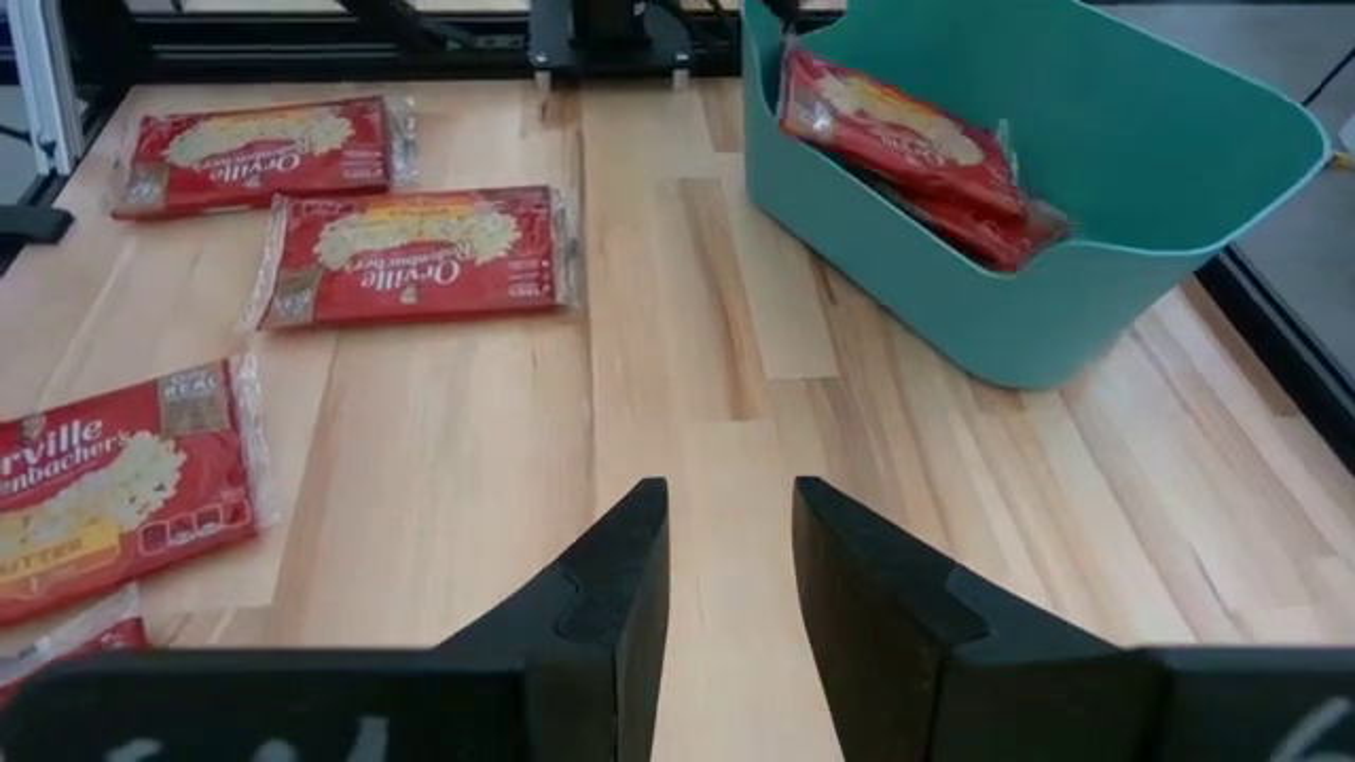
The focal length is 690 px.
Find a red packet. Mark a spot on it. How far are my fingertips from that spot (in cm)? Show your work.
Where the fingertips would meet: pixel (738, 503), depth ≈ 10.9 cm
Red packet: pixel (407, 257), depth ≈ 39.2 cm
Forward = object depth − fingertip depth = 39.2 − 10.9 = 28.3 cm
Right of the fingertips ≈ -16.2 cm
Down from the fingertips ≈ -9.3 cm
Distance = √(forward² + right² + down²) = √(28.3² + (-16.2)² + (-9.3)²) = 33.9 cm
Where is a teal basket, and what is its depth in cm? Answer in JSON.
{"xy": [1169, 149], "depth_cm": 38.1}
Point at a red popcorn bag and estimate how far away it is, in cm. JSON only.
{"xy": [134, 466], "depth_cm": 30.5}
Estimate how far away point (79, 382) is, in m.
0.349
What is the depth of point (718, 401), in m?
0.359
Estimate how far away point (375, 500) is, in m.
0.316
